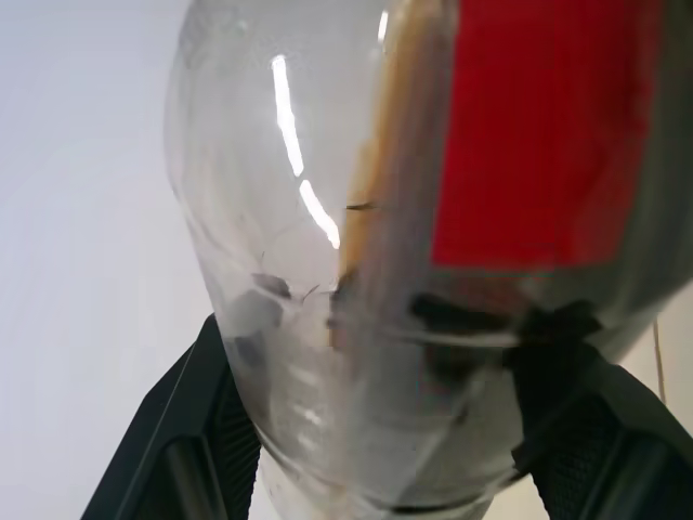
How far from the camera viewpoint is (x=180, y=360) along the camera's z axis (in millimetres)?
73

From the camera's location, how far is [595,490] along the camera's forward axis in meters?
0.067

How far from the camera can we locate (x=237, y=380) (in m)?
0.073

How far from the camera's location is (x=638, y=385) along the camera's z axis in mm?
77

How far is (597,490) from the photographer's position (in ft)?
0.217

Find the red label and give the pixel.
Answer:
(541,130)

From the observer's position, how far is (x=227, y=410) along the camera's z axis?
69 millimetres

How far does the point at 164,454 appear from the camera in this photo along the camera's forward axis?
0.198 feet

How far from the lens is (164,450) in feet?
0.198
